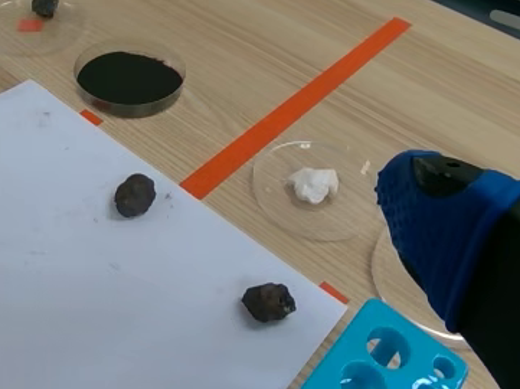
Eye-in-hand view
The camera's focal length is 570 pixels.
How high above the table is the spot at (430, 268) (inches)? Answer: 8.5 inches.
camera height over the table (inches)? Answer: 11.8 inches.
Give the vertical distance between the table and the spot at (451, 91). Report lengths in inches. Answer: 0.0 inches.
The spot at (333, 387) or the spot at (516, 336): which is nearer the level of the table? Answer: The spot at (333, 387).
